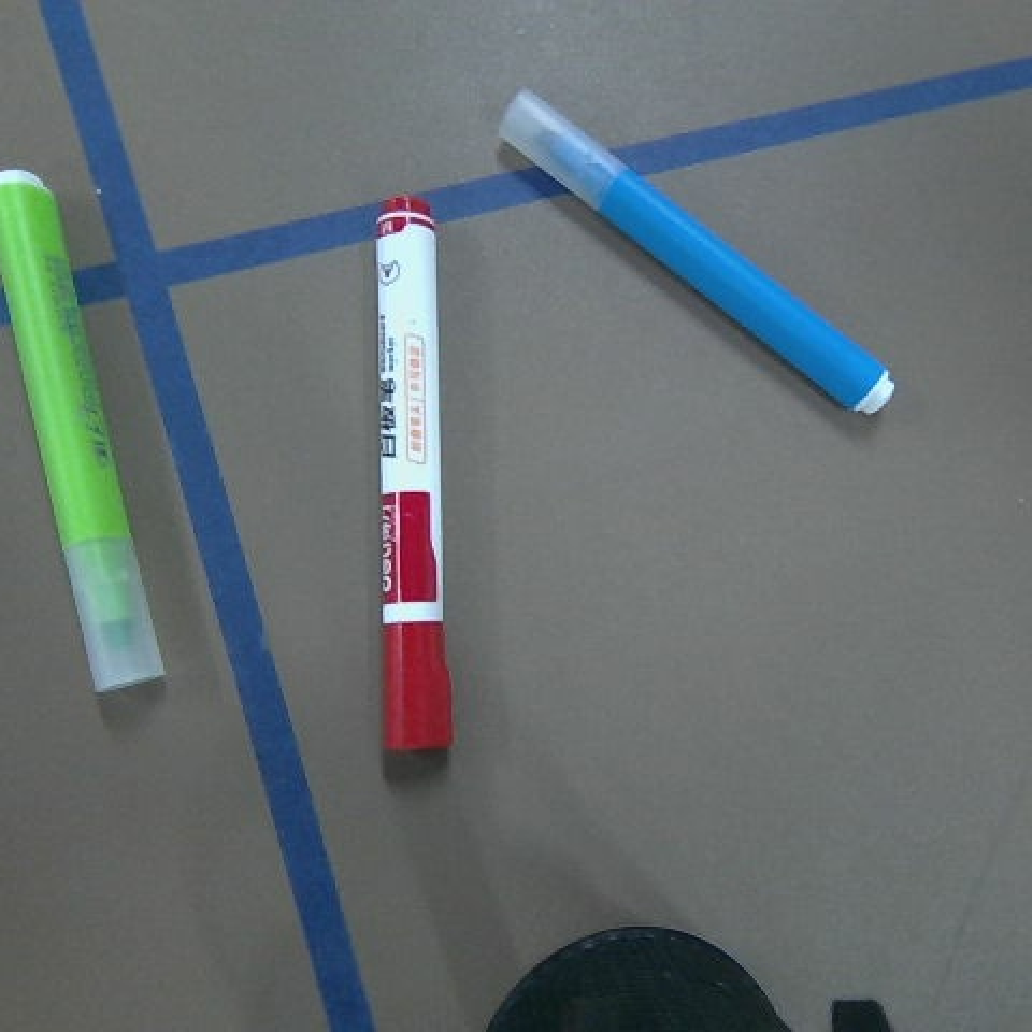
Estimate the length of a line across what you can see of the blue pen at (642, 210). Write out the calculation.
Real size ≈ 13.3 cm
Edges: (510, 106), (885, 402)
Size in pixels = sqrt((885 - 510)^2 + (402 - 106)^2) = 478 px
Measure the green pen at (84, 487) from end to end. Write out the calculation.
Real size ≈ 13.3 cm
Edges: (12, 171), (130, 684)
Size in pixels = sqrt((130 - 12)^2 + (684 - 171)^2) = 526 px
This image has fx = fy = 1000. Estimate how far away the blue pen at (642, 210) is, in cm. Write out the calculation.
Distance = focal length * real size / size in pixels = 1000 * 13.3 / 478 = 27.8 cm
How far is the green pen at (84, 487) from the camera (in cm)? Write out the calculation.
Distance = focal length * real size / size in pixels = 1000 * 13.3 / 526 = 25.3 cm
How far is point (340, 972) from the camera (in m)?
0.24
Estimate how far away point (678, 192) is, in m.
0.29
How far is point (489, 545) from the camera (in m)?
0.27
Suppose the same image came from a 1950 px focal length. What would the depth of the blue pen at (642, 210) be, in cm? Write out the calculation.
Distance = focal length * real size / size in pixels = 1950 * 13.3 / 478 = 54.3 cm
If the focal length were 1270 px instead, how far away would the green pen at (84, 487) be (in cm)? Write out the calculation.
Distance = focal length * real size / size in pixels = 1270 * 13.3 / 526 = 32.1 cm
